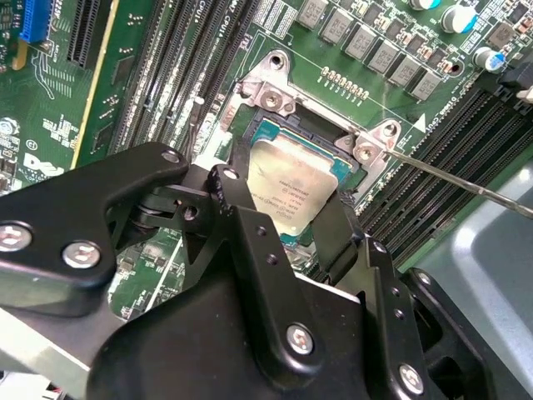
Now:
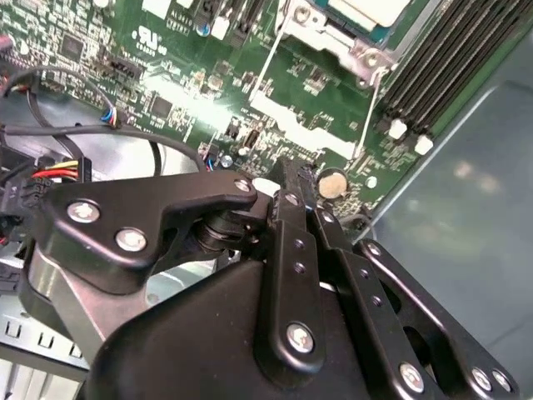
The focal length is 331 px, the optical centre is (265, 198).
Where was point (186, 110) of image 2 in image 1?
hidden
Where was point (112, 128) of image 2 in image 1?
hidden
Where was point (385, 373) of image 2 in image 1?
on the gripper
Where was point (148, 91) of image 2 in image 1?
hidden
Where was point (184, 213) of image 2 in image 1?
on the gripper
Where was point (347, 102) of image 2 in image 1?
hidden
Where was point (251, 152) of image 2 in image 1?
hidden
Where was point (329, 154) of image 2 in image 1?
hidden
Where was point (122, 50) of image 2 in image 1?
hidden
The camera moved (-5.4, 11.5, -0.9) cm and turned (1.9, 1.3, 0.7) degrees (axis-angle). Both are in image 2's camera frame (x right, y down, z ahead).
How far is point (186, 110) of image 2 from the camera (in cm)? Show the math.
In image 1: hidden, so can't triangulate
Estimated depth ≈ 20.7 cm
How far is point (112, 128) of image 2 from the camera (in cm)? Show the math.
In image 1: hidden, so can't triangulate
Estimated depth ≈ 20.2 cm
